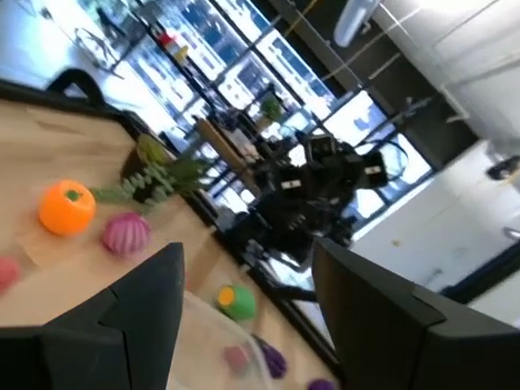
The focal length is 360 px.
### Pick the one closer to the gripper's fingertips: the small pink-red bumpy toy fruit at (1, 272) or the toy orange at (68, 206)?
small pink-red bumpy toy fruit

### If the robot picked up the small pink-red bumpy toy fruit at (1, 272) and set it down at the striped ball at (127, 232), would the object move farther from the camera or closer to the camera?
farther

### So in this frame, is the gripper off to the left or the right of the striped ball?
right

